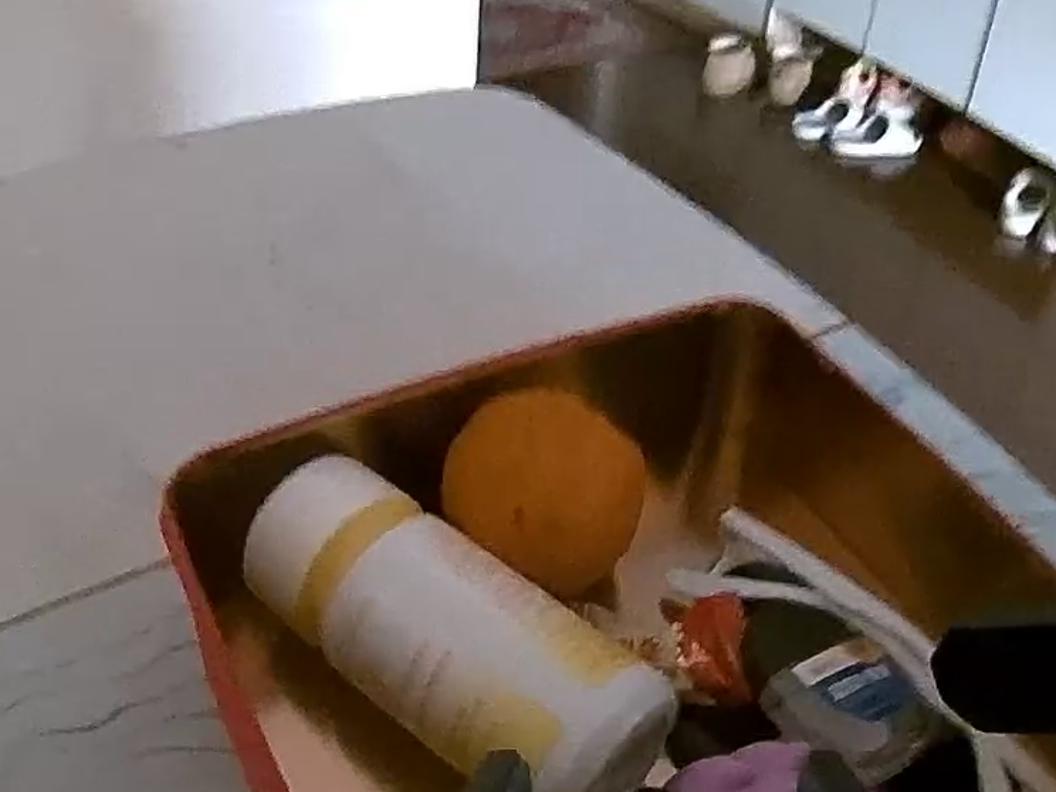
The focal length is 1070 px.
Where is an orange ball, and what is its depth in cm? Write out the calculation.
Position in the image: (537, 481)
Endpoints: (464, 425), (629, 541)
Size in pixels = √((629 − 464)² + (541 − 425)²) = 202 px
True size ≈ 5.1 cm
Distance from the camera = focal length × true size / size in pixels = 1070 × 5.1 / 202 = 27.0 cm
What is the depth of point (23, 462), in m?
0.313
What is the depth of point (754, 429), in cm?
33.3
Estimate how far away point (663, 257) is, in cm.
44.0
